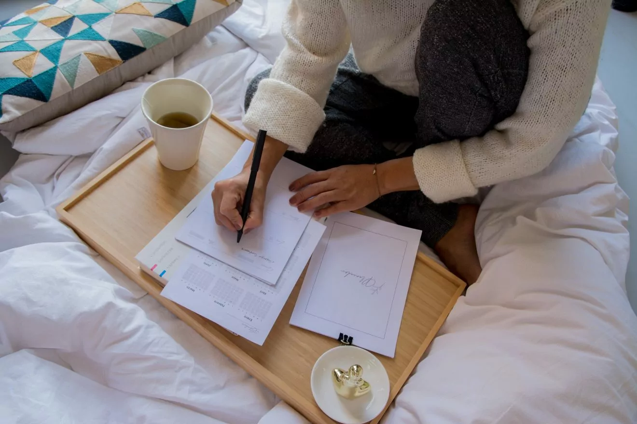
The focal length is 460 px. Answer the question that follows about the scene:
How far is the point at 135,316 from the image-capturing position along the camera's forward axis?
688 millimetres

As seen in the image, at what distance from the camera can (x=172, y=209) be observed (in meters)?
0.80

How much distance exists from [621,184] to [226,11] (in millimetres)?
975

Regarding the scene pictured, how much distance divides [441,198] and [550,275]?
20 centimetres

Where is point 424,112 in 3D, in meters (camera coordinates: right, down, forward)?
(0.17, -0.16, 0.75)

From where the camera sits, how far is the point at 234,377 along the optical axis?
0.70 m

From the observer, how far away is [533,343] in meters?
0.63

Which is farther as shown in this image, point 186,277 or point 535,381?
point 186,277

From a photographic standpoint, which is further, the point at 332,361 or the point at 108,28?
the point at 108,28

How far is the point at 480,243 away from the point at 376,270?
0.19 m

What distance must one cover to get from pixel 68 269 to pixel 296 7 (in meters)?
0.57

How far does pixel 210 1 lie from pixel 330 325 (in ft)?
2.41

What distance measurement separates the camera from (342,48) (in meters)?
0.80

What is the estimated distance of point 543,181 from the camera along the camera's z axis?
31.1 inches

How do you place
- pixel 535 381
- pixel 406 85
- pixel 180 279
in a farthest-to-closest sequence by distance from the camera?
pixel 406 85 → pixel 180 279 → pixel 535 381

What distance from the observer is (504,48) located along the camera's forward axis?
622 millimetres

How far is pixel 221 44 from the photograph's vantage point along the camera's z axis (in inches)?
42.3

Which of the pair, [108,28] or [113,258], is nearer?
[113,258]

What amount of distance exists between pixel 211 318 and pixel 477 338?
391 mm

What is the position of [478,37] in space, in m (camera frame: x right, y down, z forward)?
(0.22, -0.24, 0.63)

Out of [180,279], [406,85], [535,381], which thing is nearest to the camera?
[535,381]

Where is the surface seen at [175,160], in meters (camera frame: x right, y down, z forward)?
(-0.25, -0.09, 0.81)

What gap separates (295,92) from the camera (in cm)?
75
